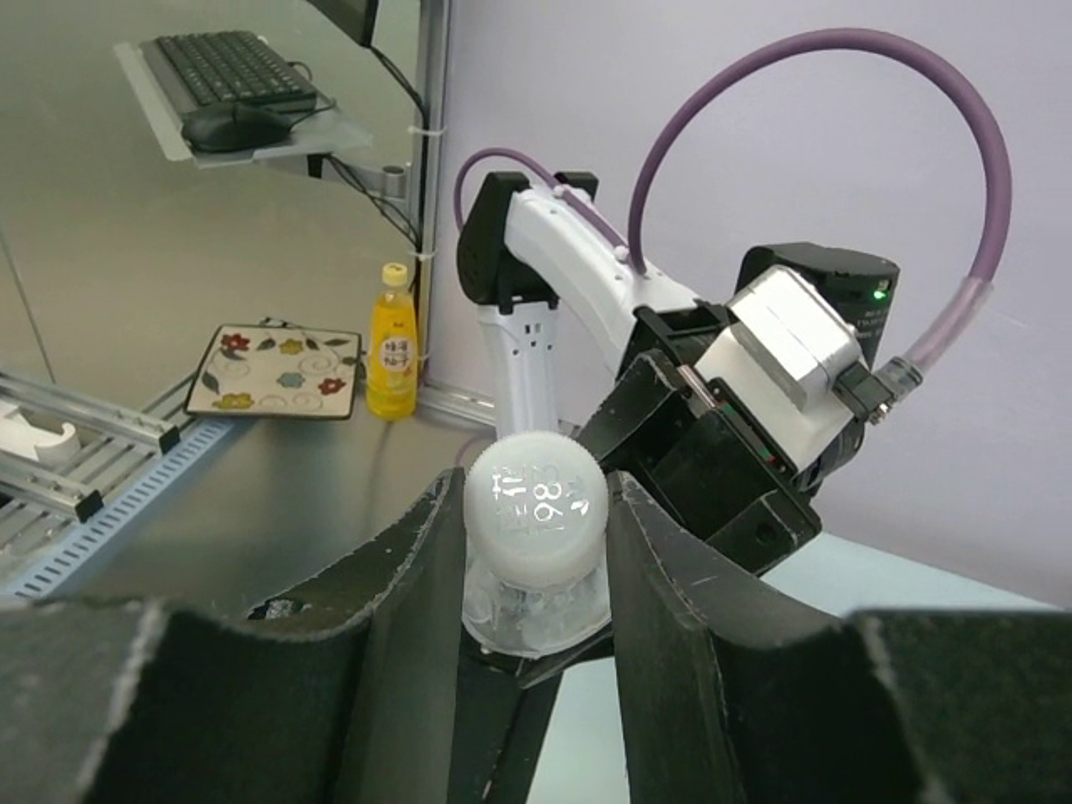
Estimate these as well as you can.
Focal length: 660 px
> After mirroring the image left-to-right, is the floral tray at x=277, y=371 on the left or right side?
(1) right (2) left
1
> Would nudging the camera leftward bring the keyboard at x=235, y=67 closer to the middle of the view?
(1) yes (2) no
1
> If this photo were printed as a transparency, would the floral tray at x=277, y=371 appear on the left or right when viewed face-down?
(1) right (2) left
1
